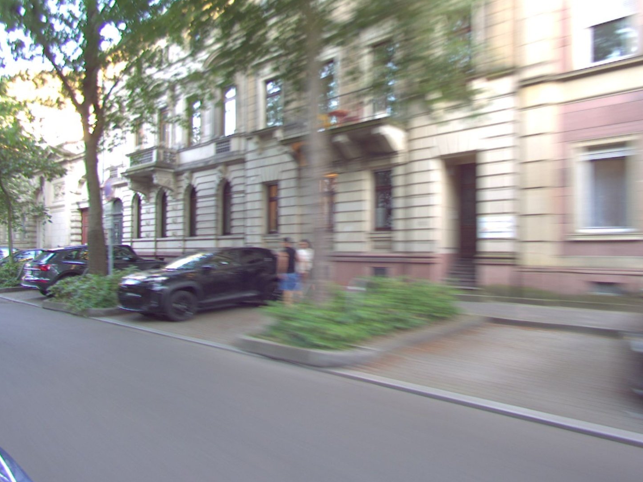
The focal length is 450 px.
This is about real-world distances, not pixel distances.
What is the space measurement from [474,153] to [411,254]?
3.12 meters

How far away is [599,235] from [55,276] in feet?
48.9

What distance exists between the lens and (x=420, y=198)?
39.3ft

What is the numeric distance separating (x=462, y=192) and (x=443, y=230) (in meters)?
1.41

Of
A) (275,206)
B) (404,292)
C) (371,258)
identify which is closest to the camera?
(404,292)

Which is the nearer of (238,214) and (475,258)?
(475,258)

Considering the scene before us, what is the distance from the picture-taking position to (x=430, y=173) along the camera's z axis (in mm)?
11799

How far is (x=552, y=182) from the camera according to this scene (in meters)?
9.73

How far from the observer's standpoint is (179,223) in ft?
68.2

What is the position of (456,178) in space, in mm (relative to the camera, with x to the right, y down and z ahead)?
(3867, -1733, 12503)

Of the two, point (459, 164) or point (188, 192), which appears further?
point (188, 192)

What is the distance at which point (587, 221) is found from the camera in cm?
944

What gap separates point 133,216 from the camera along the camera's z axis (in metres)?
24.3

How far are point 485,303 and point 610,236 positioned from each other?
9.77ft

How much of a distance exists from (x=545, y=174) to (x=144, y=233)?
1926cm

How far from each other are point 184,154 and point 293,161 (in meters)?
7.95

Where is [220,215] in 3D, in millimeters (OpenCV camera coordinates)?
(-4174, -1009, 19050)

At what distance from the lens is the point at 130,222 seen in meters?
24.2

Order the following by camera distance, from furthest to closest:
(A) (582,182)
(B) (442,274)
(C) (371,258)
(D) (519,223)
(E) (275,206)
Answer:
(E) (275,206) > (C) (371,258) > (B) (442,274) > (D) (519,223) > (A) (582,182)

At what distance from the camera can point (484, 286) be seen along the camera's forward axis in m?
10.7

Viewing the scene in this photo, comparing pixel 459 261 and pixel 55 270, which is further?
pixel 55 270

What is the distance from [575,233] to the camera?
9.35 m

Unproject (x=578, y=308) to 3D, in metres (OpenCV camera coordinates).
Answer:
(5.56, 1.41, 9.22)
